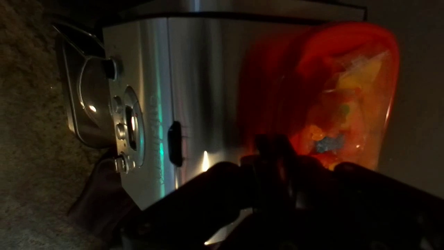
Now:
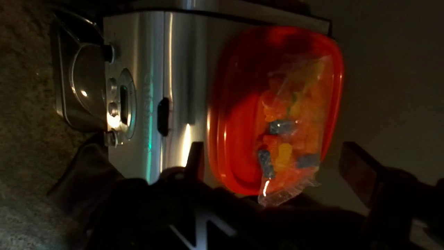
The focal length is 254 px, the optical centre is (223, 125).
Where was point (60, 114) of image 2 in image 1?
[73, 131]
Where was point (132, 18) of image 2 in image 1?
[133, 27]
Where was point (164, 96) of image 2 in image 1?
[175, 120]
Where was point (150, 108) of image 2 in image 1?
[159, 134]
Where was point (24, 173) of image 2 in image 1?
[41, 194]
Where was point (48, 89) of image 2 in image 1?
[58, 106]
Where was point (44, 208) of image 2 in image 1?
[65, 228]
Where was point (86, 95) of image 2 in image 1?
[95, 110]
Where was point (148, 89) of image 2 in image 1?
[156, 112]
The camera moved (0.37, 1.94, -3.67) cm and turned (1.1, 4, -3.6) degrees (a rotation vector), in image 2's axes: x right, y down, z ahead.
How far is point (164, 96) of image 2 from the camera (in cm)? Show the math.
In image 1: (175, 120)
Lens distortion: small
With the camera's turn undone = (175, 120) rotated by (-1.1, -4, 3.6) degrees = (157, 121)
Parallax in y = 121 - 96 = 25 px
Pixels from centre = 121 - 125 = -4 px
Depth = (focal length · move down - pixels from centre · move ahead) / parallax = (254 · 1.94 - (-4) · (-3.67)) / 25 = (492.76 - 14.68) / 25 = 478.08 / 25 = 19.1 cm
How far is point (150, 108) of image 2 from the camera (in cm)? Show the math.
In image 1: (159, 134)
Lens distortion: small
With the camera's turn undone = (159, 134) rotated by (-1.1, -4, 3.6) degrees = (139, 134)
Parallax in y = 134 - 108 = 26 px
Pixels from centre = 134 - 125 = 9 px
Depth = (focal length · move down - pixels from centre · move ahead) / parallax = (254 · 1.94 - 9 · (-3.67)) / 26 = (492.76 - (-33.03)) / 26 = 525.79 / 26 = 20.2 cm
